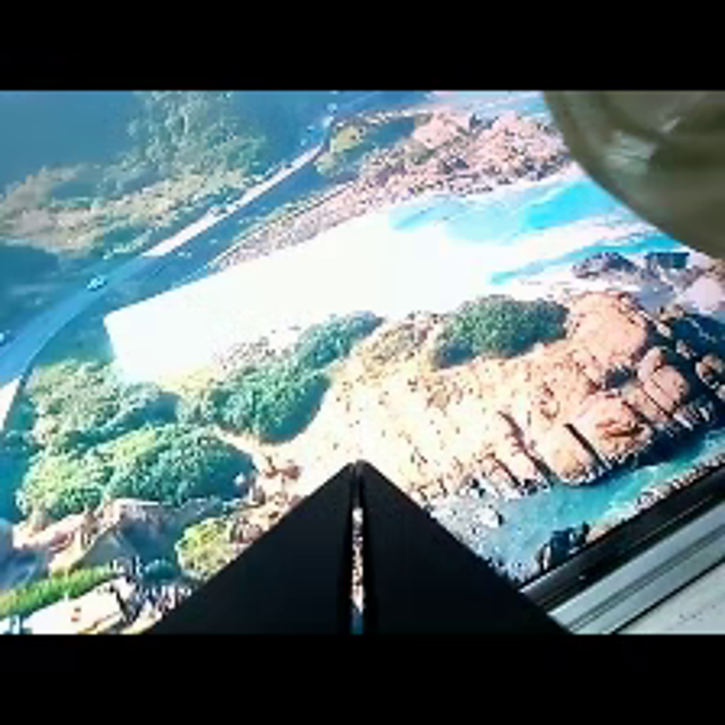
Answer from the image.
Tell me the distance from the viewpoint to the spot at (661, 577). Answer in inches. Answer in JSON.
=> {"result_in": 24.7}
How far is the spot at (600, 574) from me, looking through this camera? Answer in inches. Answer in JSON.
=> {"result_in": 24.3}
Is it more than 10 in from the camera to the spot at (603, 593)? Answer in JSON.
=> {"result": true}
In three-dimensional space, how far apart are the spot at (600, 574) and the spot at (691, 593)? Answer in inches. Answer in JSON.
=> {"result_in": 3.0}
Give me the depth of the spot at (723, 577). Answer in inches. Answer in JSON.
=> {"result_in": 24.5}
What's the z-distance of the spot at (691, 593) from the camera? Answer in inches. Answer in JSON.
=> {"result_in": 24.6}
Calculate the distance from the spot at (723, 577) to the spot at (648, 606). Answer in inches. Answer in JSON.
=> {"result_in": 2.6}
